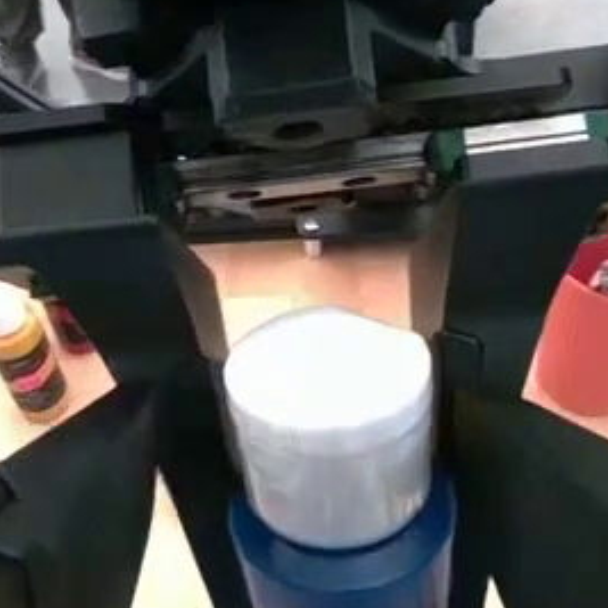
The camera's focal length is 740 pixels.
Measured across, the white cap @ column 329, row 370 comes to 0.024 m.
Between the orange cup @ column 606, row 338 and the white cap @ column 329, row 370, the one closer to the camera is the white cap.
